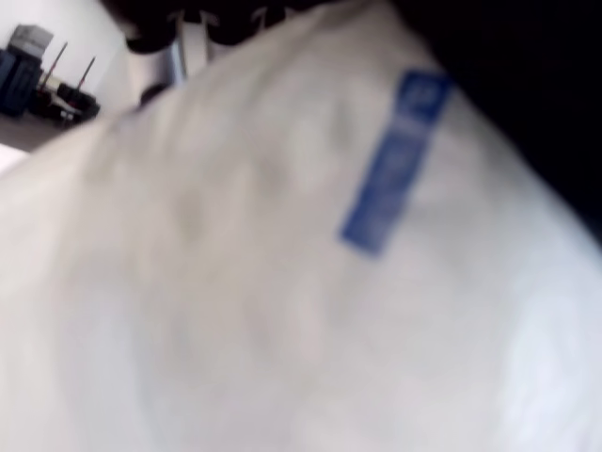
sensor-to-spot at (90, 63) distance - 540 cm
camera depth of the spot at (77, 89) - 544 cm
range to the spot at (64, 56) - 490 cm
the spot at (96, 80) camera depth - 562 cm
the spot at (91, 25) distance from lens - 505 cm
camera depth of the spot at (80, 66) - 529 cm
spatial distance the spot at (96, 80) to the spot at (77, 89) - 38 cm
